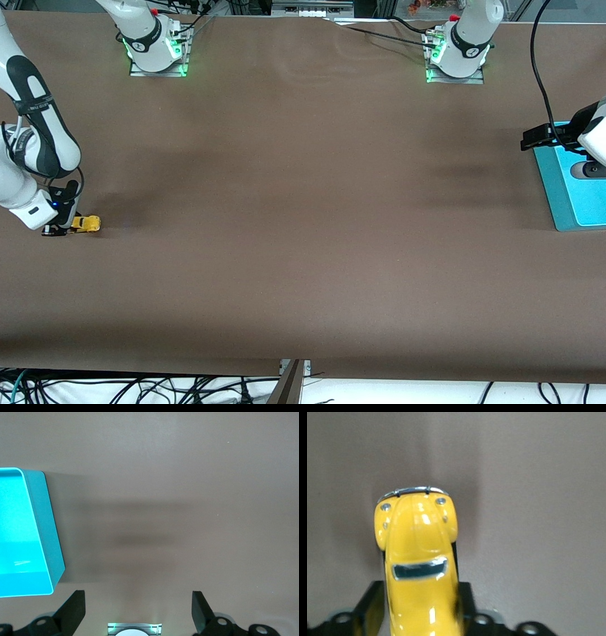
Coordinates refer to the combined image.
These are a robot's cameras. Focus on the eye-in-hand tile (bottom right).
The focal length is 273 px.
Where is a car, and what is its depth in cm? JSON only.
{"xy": [420, 574], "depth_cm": 14.0}
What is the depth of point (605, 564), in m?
0.177
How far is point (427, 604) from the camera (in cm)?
14.1
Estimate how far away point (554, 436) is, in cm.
16.3
